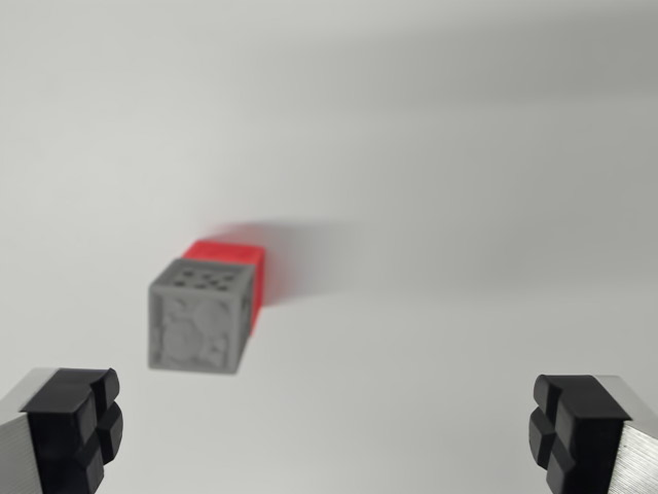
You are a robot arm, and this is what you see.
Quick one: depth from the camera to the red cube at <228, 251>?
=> Maybe 39.1 cm.
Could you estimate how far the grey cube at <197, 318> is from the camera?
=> The camera is 31.1 cm from the grey cube at <197, 318>.
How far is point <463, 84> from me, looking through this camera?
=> That's 37.4 cm.
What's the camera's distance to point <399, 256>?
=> Close to 41.2 cm.
